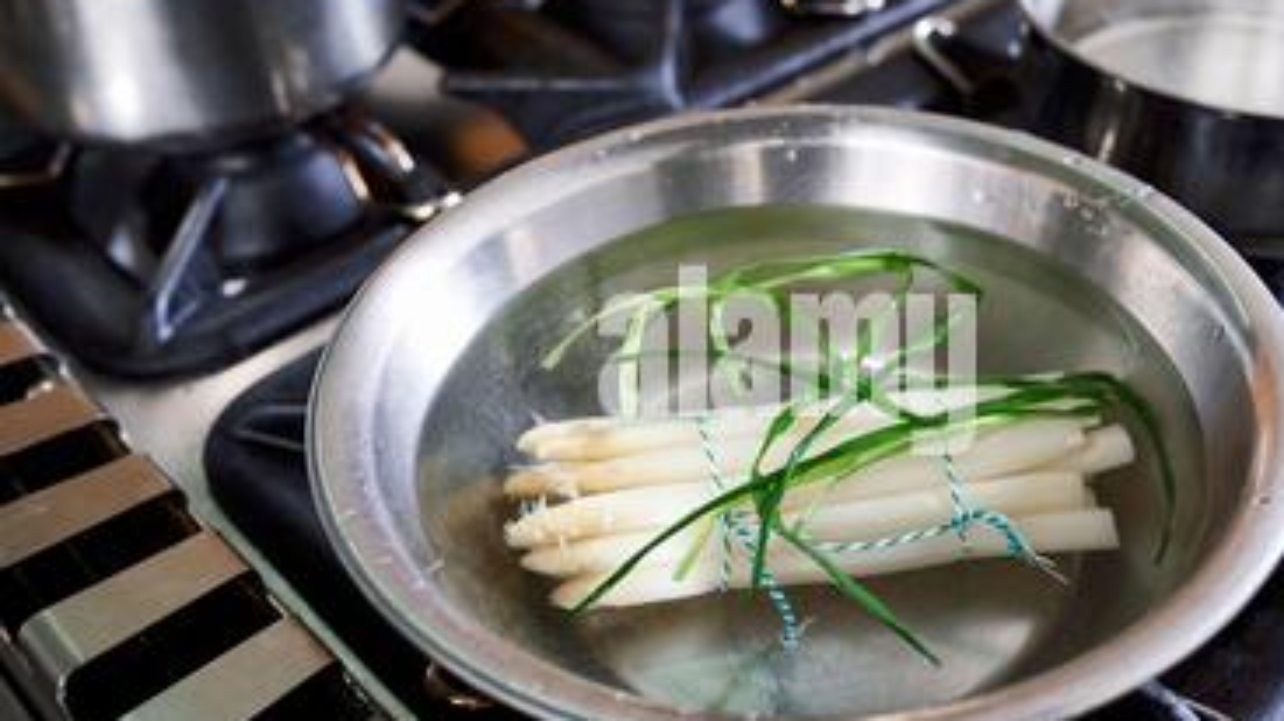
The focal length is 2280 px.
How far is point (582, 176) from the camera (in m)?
0.794
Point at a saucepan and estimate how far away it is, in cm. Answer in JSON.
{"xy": [729, 649], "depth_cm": 71.8}
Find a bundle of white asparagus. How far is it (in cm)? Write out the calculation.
Position in the image: (844, 512)
Edges: (509, 526), (1131, 456)
Apparent size = sqrt((1131 - 509)^2 + (526 - 456)^2) = 626 px
Actual size: about 20.5 cm
Distance = focal length * actual size / apparent size = 2280 * 20.5 / 626 = 74.7 cm
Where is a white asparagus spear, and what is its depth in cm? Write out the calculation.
Position in the image: (858, 484)
Edges: (509, 526), (1131, 449)
Apparent size = sqrt((1131 - 509)^2 + (526 - 449)^2) = 627 px
Actual size: about 20.2 cm
Distance = focal length * actual size / apparent size = 2280 * 20.2 / 627 = 73.5 cm
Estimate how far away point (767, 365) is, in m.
0.805
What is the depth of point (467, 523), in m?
0.723
